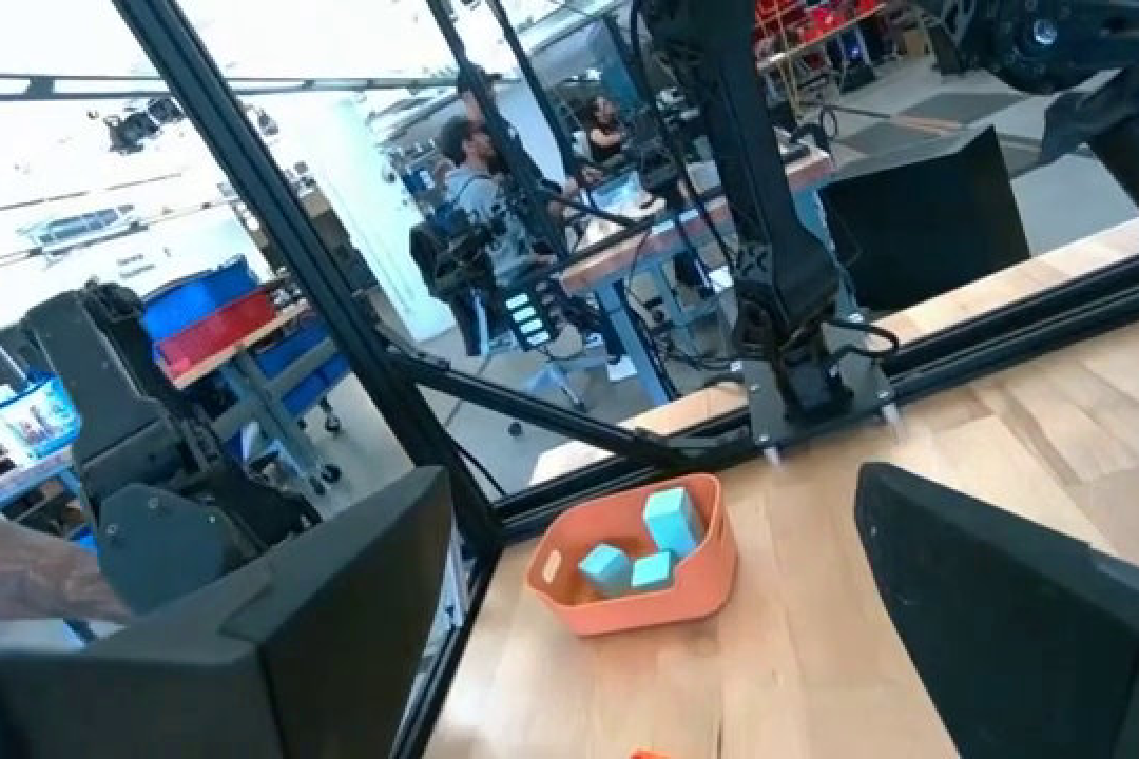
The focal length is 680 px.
Prompt: Okay, and how long is the orange bin in cm?
Response: ~15.9 centimetres

Prompt: How much distance separates the camera from the orange bin in cm?
Response: ~56.2 centimetres

